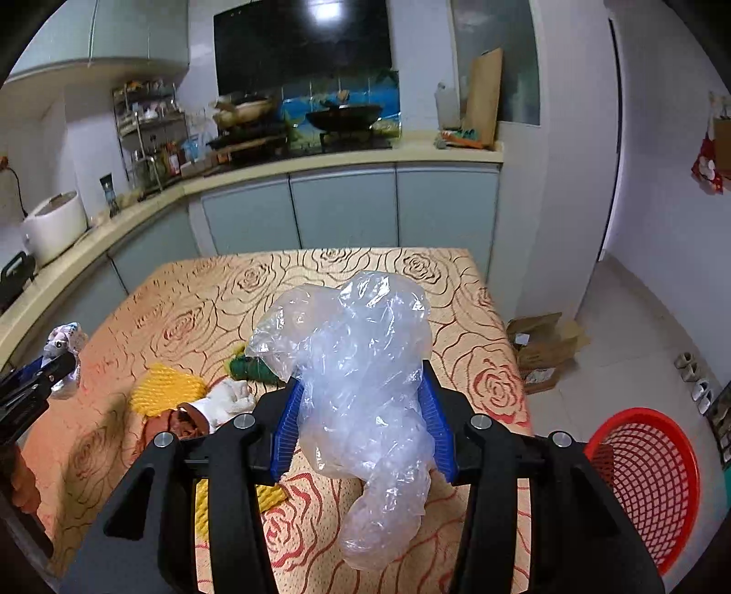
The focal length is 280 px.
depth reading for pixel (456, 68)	1011 millimeters.
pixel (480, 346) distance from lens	277 millimeters.
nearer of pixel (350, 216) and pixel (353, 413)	Pixel (353, 413).
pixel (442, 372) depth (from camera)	258 millimeters.
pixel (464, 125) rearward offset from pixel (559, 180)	403 millimeters.
